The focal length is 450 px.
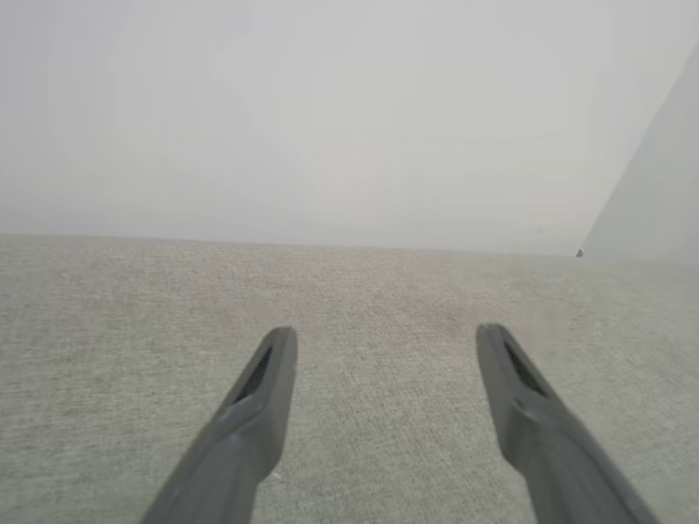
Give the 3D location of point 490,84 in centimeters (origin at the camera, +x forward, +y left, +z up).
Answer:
(47.2, -15.0, 19.0)

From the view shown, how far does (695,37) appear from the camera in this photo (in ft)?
1.797

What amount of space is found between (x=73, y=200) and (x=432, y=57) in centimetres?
34.5

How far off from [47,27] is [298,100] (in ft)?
0.612

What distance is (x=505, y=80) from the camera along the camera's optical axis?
1.553ft

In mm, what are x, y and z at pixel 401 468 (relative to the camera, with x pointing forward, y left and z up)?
(161, -19, -75)

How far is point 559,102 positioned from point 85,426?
55.2 centimetres

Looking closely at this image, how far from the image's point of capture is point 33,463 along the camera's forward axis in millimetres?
141

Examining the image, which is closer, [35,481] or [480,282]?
[35,481]

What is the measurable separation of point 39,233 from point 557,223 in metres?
0.609

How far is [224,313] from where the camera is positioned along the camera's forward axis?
0.726ft

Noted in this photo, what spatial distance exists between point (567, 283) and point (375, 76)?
25.5 cm

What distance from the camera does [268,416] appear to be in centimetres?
8.1

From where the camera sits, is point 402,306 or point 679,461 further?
point 402,306

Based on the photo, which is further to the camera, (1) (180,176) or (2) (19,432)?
(1) (180,176)

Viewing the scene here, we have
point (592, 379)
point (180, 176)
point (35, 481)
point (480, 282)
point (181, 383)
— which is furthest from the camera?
point (180, 176)

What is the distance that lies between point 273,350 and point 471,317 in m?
0.191

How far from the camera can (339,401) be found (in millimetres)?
184

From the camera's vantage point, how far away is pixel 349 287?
0.266 metres

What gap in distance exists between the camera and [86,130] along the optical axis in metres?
0.368

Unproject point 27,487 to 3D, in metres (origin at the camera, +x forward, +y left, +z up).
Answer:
(0.134, 0.094, -0.066)

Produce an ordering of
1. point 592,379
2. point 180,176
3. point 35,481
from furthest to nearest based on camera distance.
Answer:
point 180,176 → point 592,379 → point 35,481

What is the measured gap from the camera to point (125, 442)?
0.500ft
